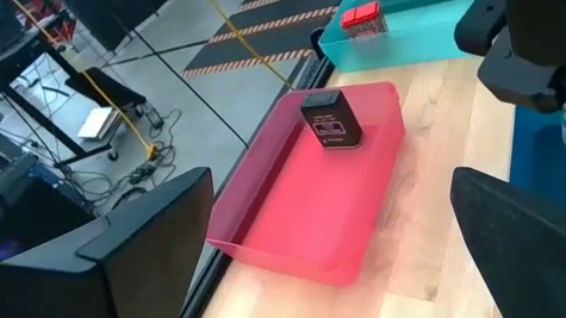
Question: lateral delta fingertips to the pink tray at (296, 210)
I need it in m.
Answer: left: 0.010

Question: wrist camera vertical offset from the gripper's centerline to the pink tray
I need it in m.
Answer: down: 0.222

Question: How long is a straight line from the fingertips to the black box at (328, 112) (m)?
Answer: 0.398

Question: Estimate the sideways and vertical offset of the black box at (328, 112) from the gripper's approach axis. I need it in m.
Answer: right: 0.031, down: 0.104

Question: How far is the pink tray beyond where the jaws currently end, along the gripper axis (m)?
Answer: 0.336

